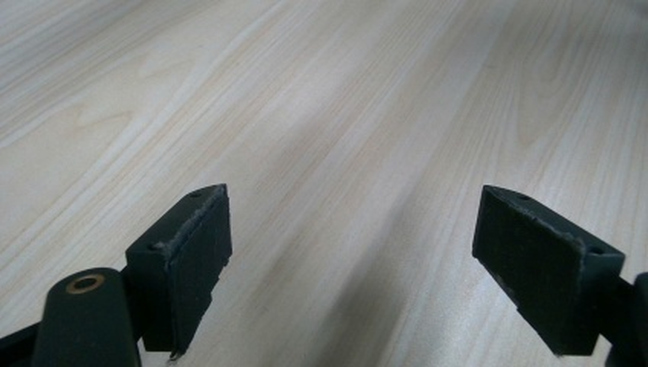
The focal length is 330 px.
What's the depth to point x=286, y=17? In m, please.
About 0.194 meters
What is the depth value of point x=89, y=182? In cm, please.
About 14.0 centimeters
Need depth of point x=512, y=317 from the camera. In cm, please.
About 12.9 centimeters
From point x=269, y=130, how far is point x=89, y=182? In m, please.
About 0.080 meters
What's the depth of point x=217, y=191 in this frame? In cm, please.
About 8.8 centimeters
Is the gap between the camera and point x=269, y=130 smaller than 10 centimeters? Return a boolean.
False
